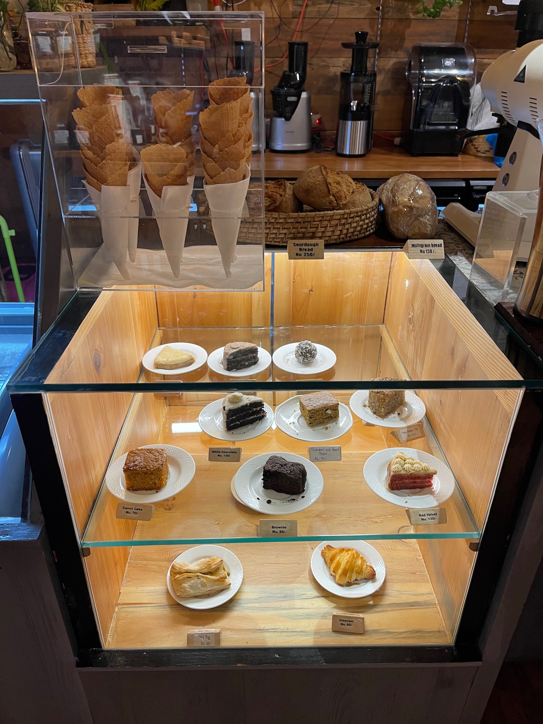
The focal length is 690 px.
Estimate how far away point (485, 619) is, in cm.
123.8
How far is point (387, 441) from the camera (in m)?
1.32
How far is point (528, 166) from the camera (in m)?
1.32
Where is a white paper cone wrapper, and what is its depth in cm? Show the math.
Location: (226, 215)
Edge pixels: (226, 277), (247, 165)
Span in the image = sqrt((247 - 226)^2 + (277 - 165)^2) = 114 px
Physical span ≈ 16.8 cm
Depth = focal length * physical span / span in the image = 690 * 16.8 / 114 = 101.7 cm
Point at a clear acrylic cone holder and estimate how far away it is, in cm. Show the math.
Location: (133, 209)
Edge pixels: (118, 13), (181, 287)
Span in the image = sqrt((181 - 118)^2 + (287 - 13)^2) = 281 px
Physical span ≈ 40.8 cm
Depth = focal length * physical span / span in the image = 690 * 40.8 / 281 = 100.2 cm
